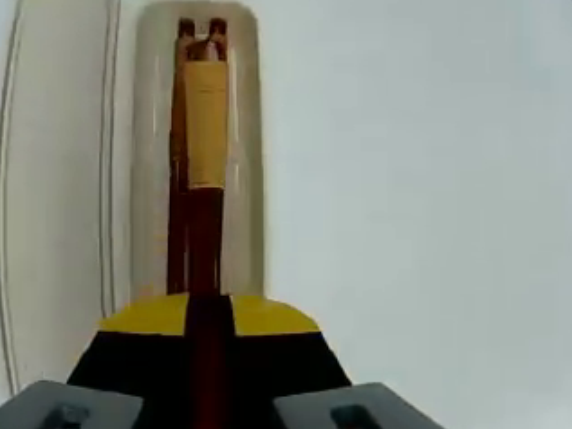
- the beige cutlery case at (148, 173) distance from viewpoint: 14.9 centimeters.
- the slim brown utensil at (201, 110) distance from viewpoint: 12.7 centimeters.
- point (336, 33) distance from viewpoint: 17.1 centimeters.
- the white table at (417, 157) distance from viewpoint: 18.1 centimeters.
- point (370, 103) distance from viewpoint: 17.5 centimeters.
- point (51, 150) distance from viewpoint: 14.0 centimeters.
